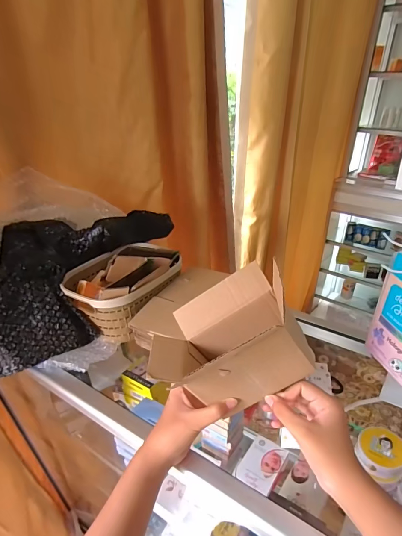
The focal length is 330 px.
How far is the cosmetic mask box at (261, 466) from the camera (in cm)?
61.3
